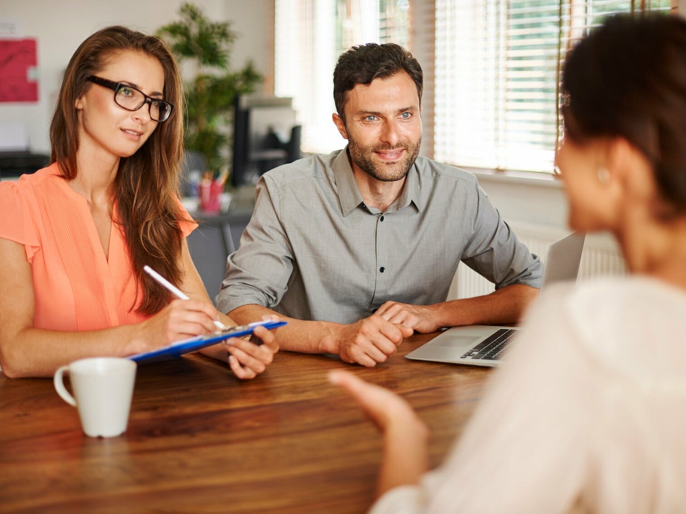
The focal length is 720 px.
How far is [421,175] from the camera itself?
77.2 inches

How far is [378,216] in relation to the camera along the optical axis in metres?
1.87

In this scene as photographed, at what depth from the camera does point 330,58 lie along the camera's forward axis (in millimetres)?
5718

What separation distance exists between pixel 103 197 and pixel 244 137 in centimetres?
212

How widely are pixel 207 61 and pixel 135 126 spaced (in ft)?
14.4

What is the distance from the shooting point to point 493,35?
12.6 ft

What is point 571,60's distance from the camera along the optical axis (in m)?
0.64

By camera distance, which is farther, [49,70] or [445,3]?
[49,70]

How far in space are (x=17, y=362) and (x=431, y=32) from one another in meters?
3.57

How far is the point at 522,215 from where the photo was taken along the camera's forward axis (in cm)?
371

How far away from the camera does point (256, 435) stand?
1.02 m

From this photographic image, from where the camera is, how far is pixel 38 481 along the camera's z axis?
2.86 ft

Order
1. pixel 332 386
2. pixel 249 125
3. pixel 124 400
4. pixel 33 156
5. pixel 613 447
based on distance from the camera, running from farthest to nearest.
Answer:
pixel 33 156 > pixel 249 125 > pixel 332 386 > pixel 124 400 > pixel 613 447

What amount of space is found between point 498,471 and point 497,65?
3531mm

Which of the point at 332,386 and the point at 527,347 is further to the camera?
the point at 332,386

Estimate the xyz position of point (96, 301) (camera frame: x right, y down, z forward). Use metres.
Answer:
(-0.53, 0.10, 1.55)

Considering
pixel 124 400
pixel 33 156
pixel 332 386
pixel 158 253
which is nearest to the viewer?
pixel 124 400

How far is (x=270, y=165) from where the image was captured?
3.94 meters

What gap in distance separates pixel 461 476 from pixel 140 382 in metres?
0.78

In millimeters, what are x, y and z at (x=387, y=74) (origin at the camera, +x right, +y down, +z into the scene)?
(114, -465, 1835)

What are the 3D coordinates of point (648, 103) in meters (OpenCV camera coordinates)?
(0.24, -0.12, 0.58)

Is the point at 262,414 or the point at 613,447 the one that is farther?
the point at 262,414

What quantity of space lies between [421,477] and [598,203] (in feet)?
1.07
